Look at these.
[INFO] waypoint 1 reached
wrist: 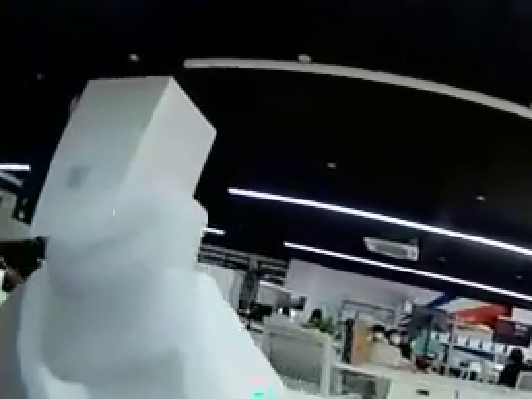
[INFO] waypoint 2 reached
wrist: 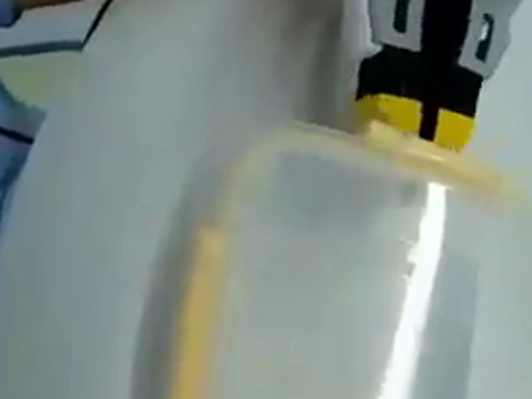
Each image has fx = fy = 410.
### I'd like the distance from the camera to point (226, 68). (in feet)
approximately 0.8 feet

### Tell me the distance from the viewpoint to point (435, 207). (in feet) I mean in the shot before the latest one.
approximately 14.2 feet

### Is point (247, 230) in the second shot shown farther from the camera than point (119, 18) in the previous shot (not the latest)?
nope

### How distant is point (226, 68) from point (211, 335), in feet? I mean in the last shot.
approximately 0.5 feet

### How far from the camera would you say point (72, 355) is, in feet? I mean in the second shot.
approximately 0.6 feet

